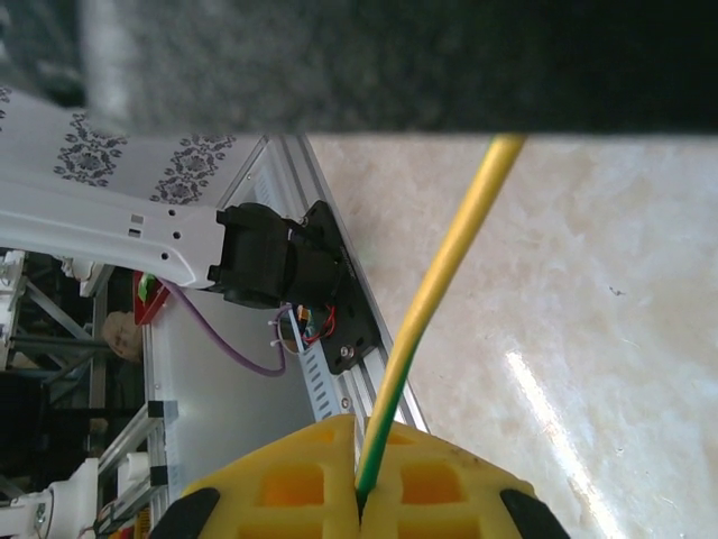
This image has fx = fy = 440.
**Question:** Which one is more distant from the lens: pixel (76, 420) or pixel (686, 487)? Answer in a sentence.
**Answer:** I'd go with pixel (76, 420).

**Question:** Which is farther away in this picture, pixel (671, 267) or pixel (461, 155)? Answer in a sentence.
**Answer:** The farther one is pixel (461, 155).

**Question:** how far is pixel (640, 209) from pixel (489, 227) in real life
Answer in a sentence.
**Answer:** The distance is about 106 mm.

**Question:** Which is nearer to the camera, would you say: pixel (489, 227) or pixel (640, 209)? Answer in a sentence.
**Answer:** Pixel (640, 209) is the nearer one.

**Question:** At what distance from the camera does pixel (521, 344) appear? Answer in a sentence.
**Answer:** Its depth is about 313 mm.

